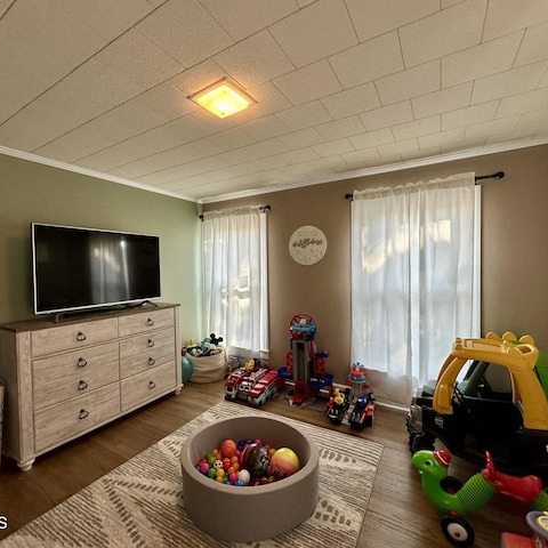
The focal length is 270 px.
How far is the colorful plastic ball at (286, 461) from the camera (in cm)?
165.7
